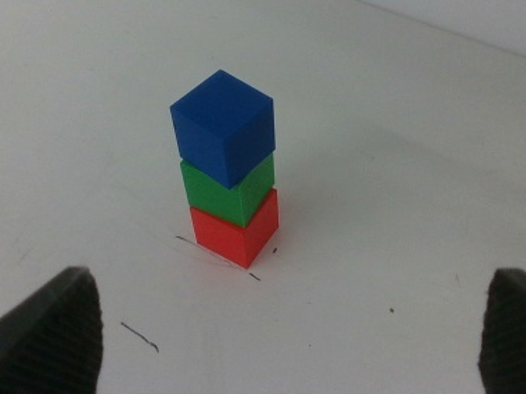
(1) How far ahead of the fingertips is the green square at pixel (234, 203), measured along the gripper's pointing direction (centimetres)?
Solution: 31.5 cm.
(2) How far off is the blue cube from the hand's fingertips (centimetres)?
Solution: 29.1 cm.
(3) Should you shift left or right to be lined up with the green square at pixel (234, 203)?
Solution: Left.
